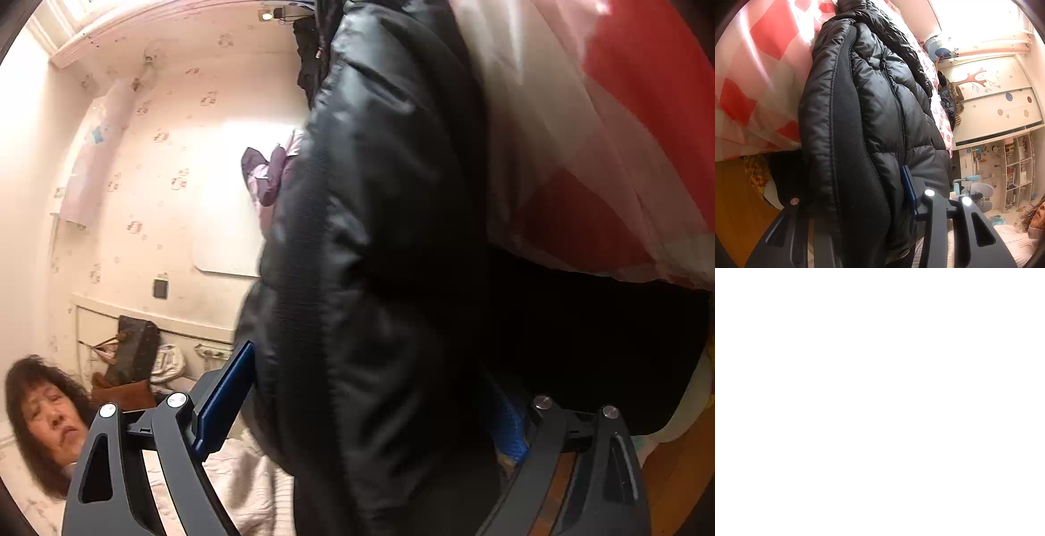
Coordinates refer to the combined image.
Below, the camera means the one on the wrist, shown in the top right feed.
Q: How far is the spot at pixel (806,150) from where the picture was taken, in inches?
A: 2.5 in.
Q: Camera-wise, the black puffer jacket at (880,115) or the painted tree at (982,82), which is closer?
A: The black puffer jacket.
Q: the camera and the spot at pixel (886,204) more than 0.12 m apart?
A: No.
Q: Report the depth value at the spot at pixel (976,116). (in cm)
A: 133.1 cm.
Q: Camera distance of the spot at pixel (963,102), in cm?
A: 146.0 cm.
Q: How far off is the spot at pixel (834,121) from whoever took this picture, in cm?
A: 6.9 cm.
